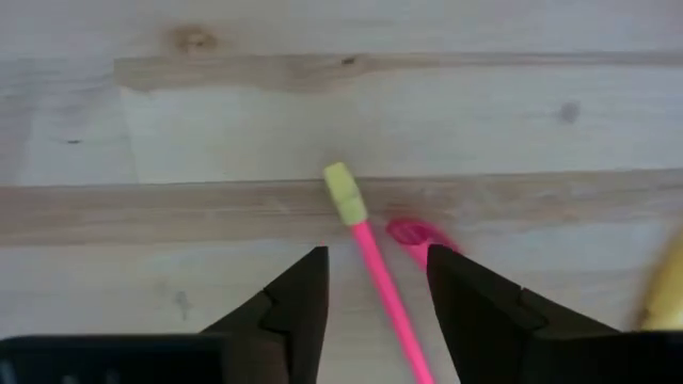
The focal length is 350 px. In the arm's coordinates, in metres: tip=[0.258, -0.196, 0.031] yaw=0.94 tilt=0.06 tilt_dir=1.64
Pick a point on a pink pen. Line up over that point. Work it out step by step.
Pink pen: at (343, 187)
Where the gripper would land: (366, 220)
Offset right in the image ≈ -0.009 m
Offset up in the image ≈ 0.014 m
Image right, in the arm's axes = (cos(yaw), sin(yaw)) = (cos(0.94), sin(0.94)) = (0.590, 0.808)
Image up, in the arm's axes = (-sin(yaw), cos(yaw)) = (-0.808, 0.590)
Move = offset right × image right + offset up × image up = -0.009 × (0.590, 0.808) + 0.014 × (-0.808, 0.590) = (-0.017, 0.001) m
New position = tip + move = (0.258, -0.196) + (-0.017, 0.001) = (0.241, -0.195) m
Distance to move = √((-0.017)² + 0.001²) = 0.017 m
Lined up before moving (within 0.02 m)? 0.017 < 0.02, so yes
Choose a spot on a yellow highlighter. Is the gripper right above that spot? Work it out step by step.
Yellow highlighter: at (665, 297)
Where the gripper would land: (366, 220)
Offset right in the image ≈ 0.137 m
Offset up in the image ≈ -0.041 m
Image right, in the arm's axes = (cos(yaw), sin(yaw)) = (cos(0.94), sin(0.94)) = (0.590, 0.808)
Image up, in the arm's axes = (-sin(yaw), cos(yaw)) = (-0.808, 0.590)
Move = offset right × image right + offset up × image up = 0.137 × (0.590, 0.808) + (-0.041) × (-0.808, 0.590) = (0.114, 0.087) m
New position = tip + move = (0.258, -0.196) + (0.114, 0.087) = (0.372, -0.109) m
Distance to move = √(0.114² + 0.087²) = 0.143 m
Lined up (within 0.02 m)? 0.143 ≥ 0.02, so no
